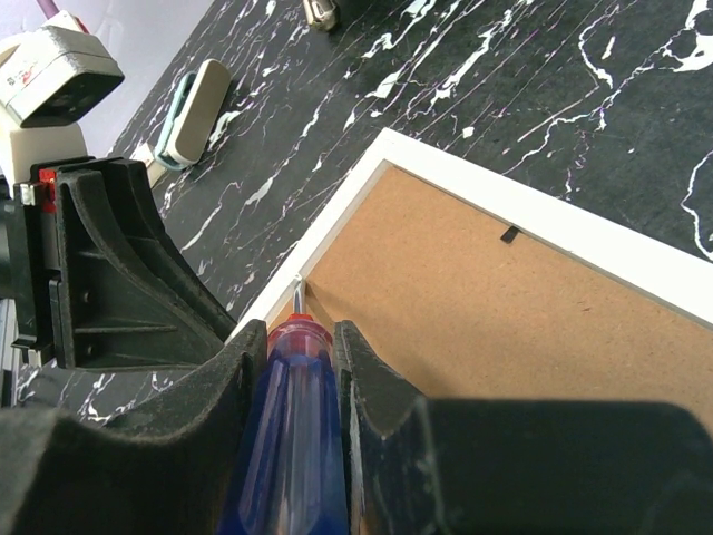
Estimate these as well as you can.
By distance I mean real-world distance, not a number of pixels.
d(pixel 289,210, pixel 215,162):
0.133 meters.
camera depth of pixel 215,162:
0.401 meters.
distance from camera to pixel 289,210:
0.305 meters.
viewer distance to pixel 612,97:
0.197 meters.
